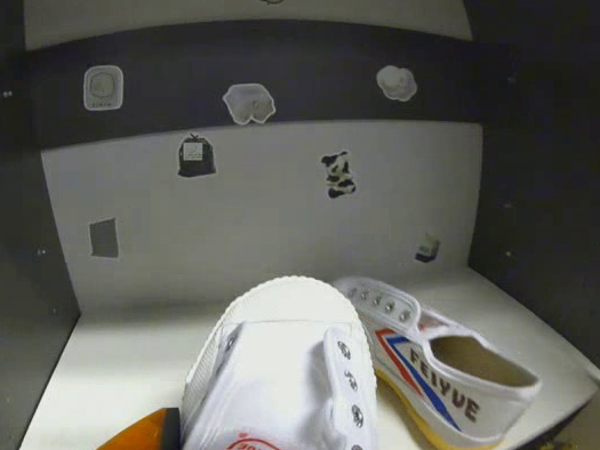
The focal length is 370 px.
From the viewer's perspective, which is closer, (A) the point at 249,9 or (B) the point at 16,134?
(B) the point at 16,134

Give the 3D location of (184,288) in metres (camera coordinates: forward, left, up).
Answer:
(0.372, 0.122, -0.078)

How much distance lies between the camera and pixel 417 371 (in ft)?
0.742

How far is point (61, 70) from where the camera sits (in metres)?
0.260

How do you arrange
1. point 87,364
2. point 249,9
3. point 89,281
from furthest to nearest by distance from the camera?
point 89,281 > point 249,9 > point 87,364

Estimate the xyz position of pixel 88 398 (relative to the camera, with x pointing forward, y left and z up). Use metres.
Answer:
(0.225, 0.159, -0.160)

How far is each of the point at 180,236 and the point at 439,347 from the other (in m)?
0.266

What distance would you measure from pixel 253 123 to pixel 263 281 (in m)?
0.190

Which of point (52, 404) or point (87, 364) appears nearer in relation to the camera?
point (52, 404)

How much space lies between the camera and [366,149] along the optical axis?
37.7cm

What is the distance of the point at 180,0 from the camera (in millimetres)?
274

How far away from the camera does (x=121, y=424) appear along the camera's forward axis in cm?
20.5

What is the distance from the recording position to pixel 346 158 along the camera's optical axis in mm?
374

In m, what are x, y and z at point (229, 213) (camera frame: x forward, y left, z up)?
(0.358, 0.070, 0.014)

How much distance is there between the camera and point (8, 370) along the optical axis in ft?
0.563

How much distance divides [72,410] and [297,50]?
0.416 m

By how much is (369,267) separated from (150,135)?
0.293m

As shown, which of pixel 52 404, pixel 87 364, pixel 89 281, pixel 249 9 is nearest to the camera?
pixel 52 404

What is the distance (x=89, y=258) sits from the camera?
0.329 metres

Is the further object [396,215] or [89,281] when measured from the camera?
[396,215]

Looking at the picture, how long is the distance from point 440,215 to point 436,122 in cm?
12.4

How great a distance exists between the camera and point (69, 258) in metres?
0.321

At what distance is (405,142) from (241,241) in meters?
0.218
